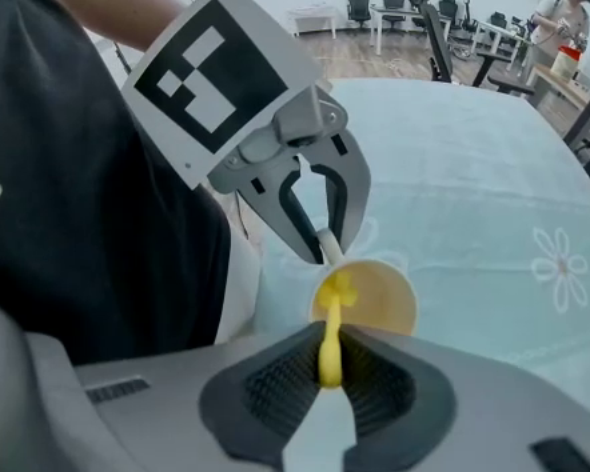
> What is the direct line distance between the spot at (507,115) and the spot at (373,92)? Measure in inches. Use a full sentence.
In the real scene, the spot at (507,115) and the spot at (373,92) are separated by 15.3 inches, point to point.
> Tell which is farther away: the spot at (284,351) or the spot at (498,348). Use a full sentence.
Between the spot at (498,348) and the spot at (284,351), the one that lies farther from the camera is the spot at (498,348).
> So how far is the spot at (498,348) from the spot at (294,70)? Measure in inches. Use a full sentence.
The estimated distance from the spot at (294,70) to the spot at (498,348) is 13.1 inches.
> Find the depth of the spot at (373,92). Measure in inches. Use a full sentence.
From where the picture was taken, the spot at (373,92) is about 16.5 inches away.
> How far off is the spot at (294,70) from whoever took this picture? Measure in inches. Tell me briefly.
The spot at (294,70) is at a depth of 3.0 inches.
